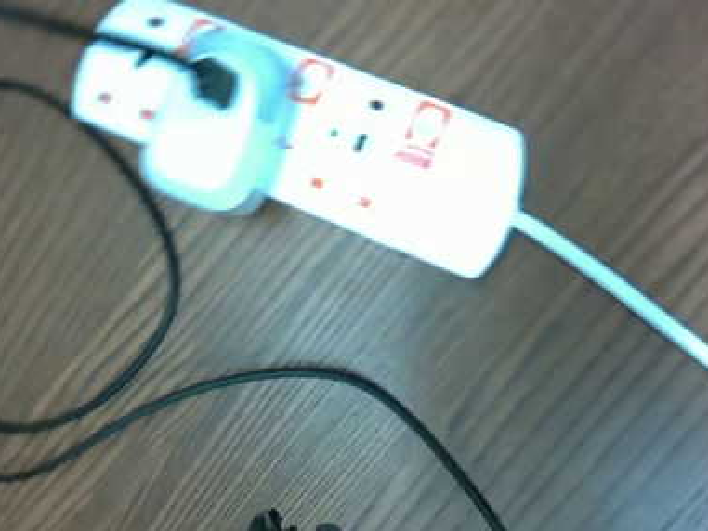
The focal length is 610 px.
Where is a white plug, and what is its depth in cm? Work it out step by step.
Location: (218, 130)
Edge pixels: (187, 203), (264, 46)
Size in the image = sqrt((264 - 187)^2 + (203 - 46)^2) = 175 px
True size: about 6.8 cm
Distance = focal length * true size / size in the image = 610 * 6.8 / 175 = 23.7 cm
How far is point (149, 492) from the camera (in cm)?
31.6
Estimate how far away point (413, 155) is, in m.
0.251
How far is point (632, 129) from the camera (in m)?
0.259
